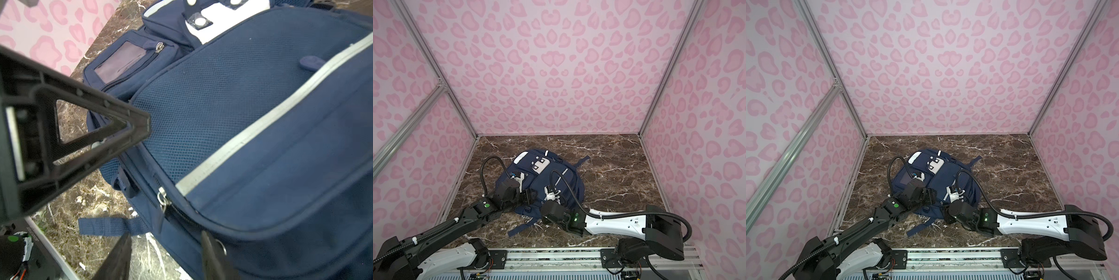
Lining my fingers up with the loose navy strap near (109, 225) takes a sideways move of 8 cm to the left.
The gripper's remaining advance to be level with the loose navy strap near (109, 225) is 10 cm.
